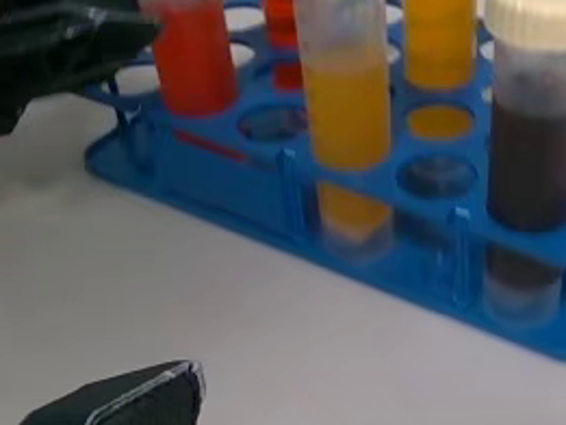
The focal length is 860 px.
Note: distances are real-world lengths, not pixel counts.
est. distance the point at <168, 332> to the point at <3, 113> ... 10 centimeters
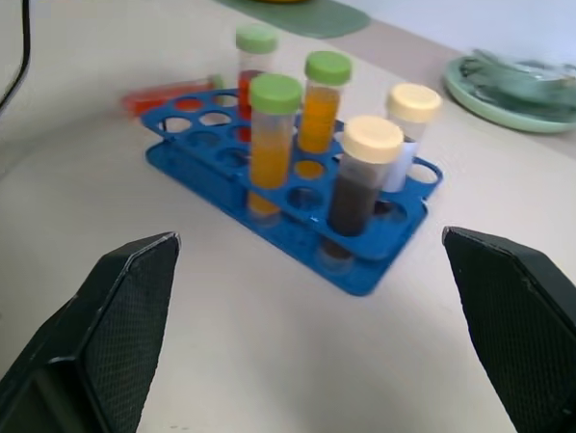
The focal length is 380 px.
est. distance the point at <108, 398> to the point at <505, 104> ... 57 centimeters
